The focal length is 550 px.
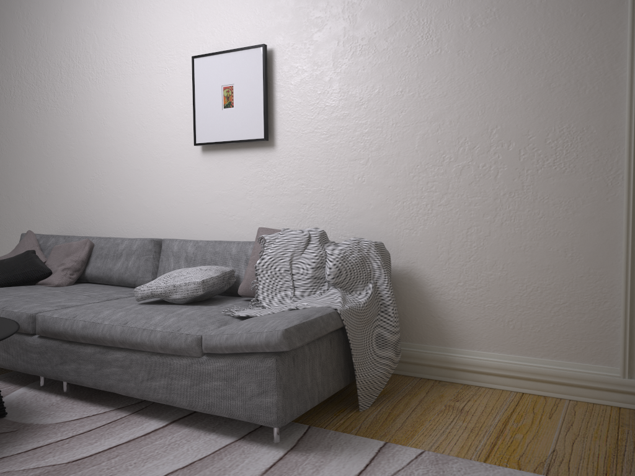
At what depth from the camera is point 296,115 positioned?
3296 millimetres

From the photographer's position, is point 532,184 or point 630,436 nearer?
point 630,436

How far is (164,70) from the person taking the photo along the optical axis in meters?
3.77

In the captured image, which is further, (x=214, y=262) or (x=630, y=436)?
(x=214, y=262)

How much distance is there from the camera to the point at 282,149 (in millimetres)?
3358

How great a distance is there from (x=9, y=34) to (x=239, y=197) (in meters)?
2.73

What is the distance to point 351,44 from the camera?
3.10 metres

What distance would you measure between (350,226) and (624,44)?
1620 mm

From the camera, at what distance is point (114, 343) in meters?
2.46

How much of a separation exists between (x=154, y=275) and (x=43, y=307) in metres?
0.71

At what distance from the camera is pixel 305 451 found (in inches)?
82.9

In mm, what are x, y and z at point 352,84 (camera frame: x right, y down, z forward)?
(73, -872, 3109)

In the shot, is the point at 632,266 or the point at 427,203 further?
the point at 427,203

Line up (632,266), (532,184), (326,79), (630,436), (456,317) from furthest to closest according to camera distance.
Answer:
(326,79)
(456,317)
(532,184)
(632,266)
(630,436)

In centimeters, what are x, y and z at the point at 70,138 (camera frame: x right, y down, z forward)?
(-209, -78, 428)

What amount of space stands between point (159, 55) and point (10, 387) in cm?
228

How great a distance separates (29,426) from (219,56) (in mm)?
2315

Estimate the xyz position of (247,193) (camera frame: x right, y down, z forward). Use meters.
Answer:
(-0.58, -0.29, 3.50)

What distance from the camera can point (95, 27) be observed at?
407 cm

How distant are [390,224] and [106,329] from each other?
1.53 meters

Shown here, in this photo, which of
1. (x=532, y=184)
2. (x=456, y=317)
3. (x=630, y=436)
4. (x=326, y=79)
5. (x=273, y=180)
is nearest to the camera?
(x=630, y=436)

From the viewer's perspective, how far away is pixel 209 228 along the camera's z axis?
3.67m

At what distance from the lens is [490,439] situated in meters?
2.23
